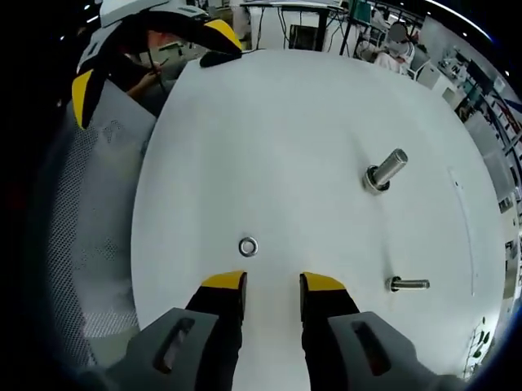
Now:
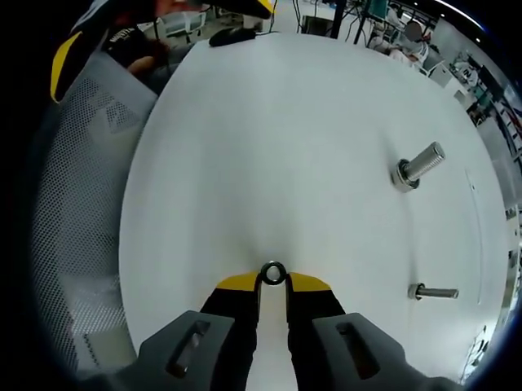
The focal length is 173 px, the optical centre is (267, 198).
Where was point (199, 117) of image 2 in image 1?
[194, 139]
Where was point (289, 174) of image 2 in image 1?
[270, 186]
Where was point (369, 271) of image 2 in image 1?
[342, 264]
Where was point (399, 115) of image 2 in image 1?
[376, 122]
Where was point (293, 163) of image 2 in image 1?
[273, 176]
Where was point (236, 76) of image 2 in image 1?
[225, 98]
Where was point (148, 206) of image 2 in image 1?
[156, 216]
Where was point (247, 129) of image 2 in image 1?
[235, 148]
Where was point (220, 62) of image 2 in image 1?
[211, 83]
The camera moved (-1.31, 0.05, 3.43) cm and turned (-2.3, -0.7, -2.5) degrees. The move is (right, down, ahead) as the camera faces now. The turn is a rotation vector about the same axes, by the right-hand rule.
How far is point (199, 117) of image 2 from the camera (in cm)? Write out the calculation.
Same point in image 1: (194, 139)
Lens distortion: too large to triangulate
Estimated depth ~ 17.3 cm
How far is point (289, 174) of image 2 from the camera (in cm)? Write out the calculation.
Same point in image 1: (270, 186)
Lens distortion: small
Corrected for the turn = (270, 186) rotated by (2.3, 0.7, 2.5) degrees = (273, 179)
Disparity in x = 273 - 289 = -16 px
Pixels from centre = 273 - 267 = 6 px
Depth = (focal length * move right - pixels from centre * move ahead) / disparity = (173 * (-1.31) - 6 * 3.43) / (-16) = (-226.63 - 20.58) / (-16) = -247.21 / (-16) = 15.5 cm
